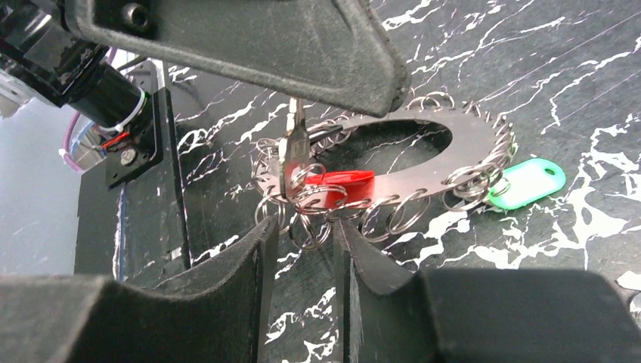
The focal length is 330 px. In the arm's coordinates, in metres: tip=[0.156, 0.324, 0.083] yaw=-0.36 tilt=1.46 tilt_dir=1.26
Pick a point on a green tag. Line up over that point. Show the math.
Green tag: at (533, 179)
Going straight down, the gripper lands at: (350, 269)
Offset right in the picture ≈ 0.111 m
Offset up in the picture ≈ 0.034 m
Picture right, in the arm's axes = (cos(yaw), sin(yaw)) = (cos(-0.36), sin(-0.36)) = (0.936, -0.352)
Picture up, in the arm's axes = (-sin(yaw), cos(yaw)) = (0.352, 0.936)
Move = offset right · picture right + offset up · picture up = 0.111 · (0.936, -0.352) + 0.034 · (0.352, 0.936) = (0.116, -0.007) m
Goal = tip + move = (0.156, 0.324) + (0.116, -0.007) = (0.272, 0.317) m
Distance to move = √(0.116² + (-0.007)²) = 0.116 m
Already lined up (within 0.02 m)? 0.116 ≥ 0.02, so no
